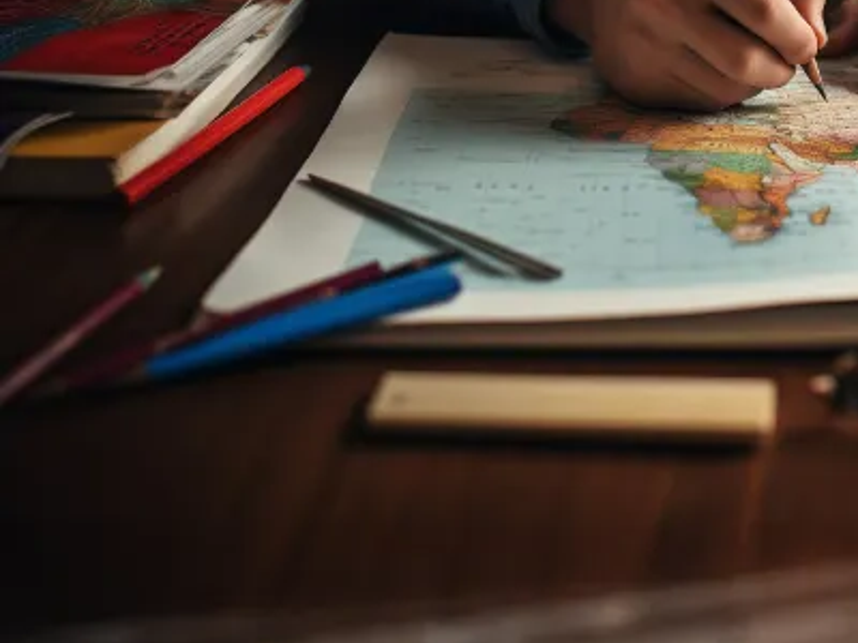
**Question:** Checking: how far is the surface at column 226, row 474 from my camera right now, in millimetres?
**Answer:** 1174 millimetres.

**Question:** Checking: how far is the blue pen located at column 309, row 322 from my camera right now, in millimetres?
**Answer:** 1250 millimetres.

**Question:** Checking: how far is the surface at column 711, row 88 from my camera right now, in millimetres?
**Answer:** 1450 millimetres.

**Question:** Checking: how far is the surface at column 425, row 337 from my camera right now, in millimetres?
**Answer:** 1258 millimetres.

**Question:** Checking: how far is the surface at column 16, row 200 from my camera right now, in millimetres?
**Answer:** 1393 millimetres.

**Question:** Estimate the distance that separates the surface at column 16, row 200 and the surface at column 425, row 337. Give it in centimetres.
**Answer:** 24.7 centimetres.

